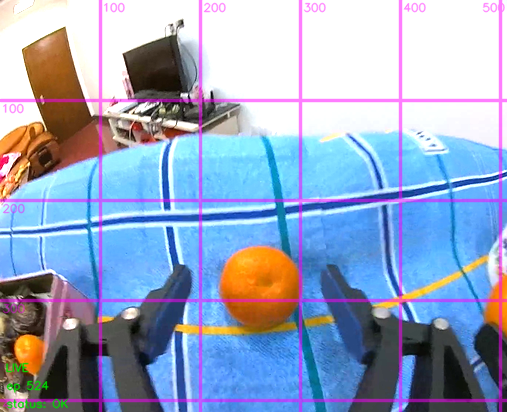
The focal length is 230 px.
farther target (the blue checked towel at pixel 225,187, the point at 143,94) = the point at 143,94
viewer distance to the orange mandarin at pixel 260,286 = 4.6 inches
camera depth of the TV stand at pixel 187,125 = 45.8 inches
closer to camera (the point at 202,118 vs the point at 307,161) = the point at 307,161
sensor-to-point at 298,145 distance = 6.7 inches
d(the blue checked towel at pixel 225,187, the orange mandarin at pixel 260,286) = 2.9 inches
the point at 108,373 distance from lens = 4.0 inches
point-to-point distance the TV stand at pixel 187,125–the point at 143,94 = 35.7 inches
